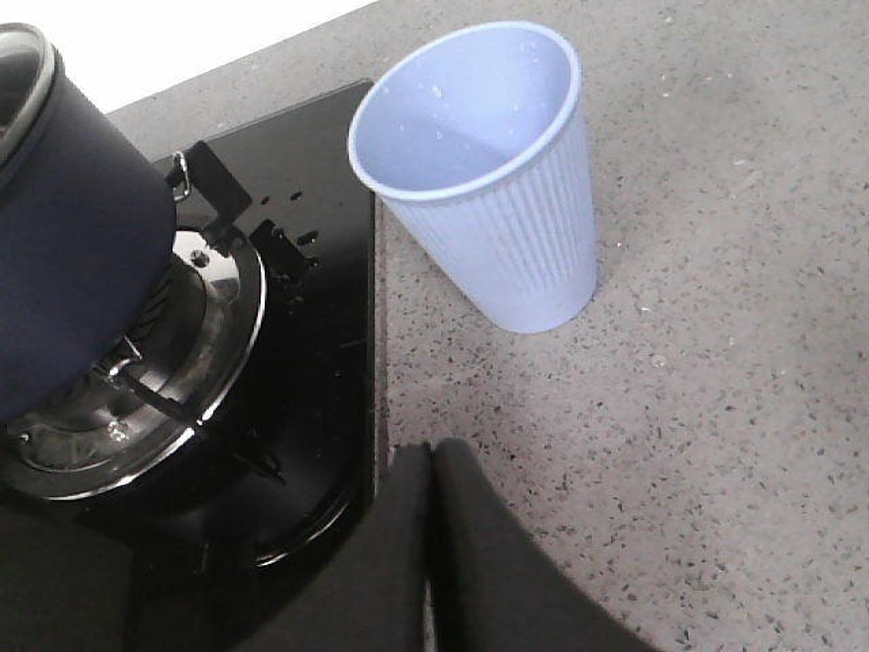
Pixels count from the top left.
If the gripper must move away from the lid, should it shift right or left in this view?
Right
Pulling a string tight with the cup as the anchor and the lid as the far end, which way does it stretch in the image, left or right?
Left
